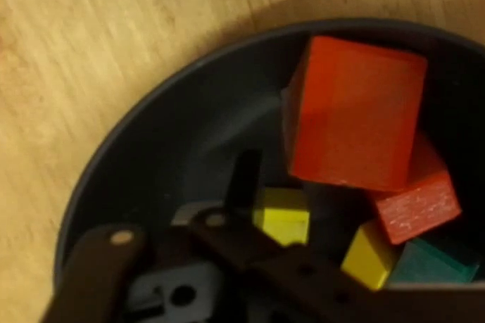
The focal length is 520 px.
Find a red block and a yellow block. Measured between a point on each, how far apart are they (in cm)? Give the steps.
Red block: at (355, 88), depth: about 16.5 cm
Yellow block: at (371, 257), depth: about 20.6 cm
Gap in the image plane: about 6.5 cm
Depth gap = 20.6 - 16.5 = 4.1 cm
Straight-line distance = sqrt(gap in the image plane^2 + depth gap^2) = sqrt(6.5^2 + 4.1^2) = 7.7 cm
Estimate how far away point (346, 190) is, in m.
0.22
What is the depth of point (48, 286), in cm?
22.1
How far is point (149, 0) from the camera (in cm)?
18.8
